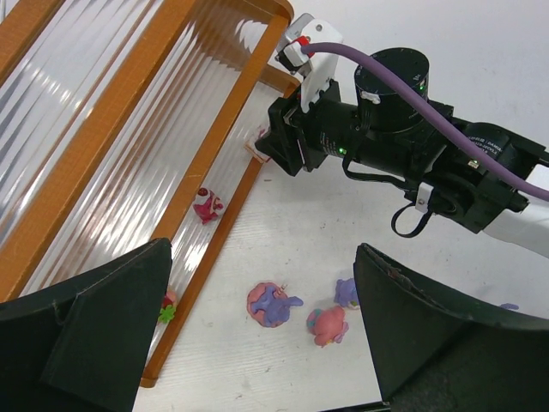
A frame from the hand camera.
depth of point x=226, y=377 relative to point x=329, y=98, how much more -> 11 centimetres.
Along the viewing direction, how far away is point x=403, y=299? -> 9 centimetres.
is point x=63, y=396 nearer to camera compared to point x=505, y=148 -> Yes.
Estimate the camera's range to point x=448, y=343. -> 7 centimetres.
please estimate depth for point x=248, y=276 -> 50 centimetres.
How far apart are point x=329, y=98 and point x=63, y=396 in real space, point to point? -> 34 centimetres.
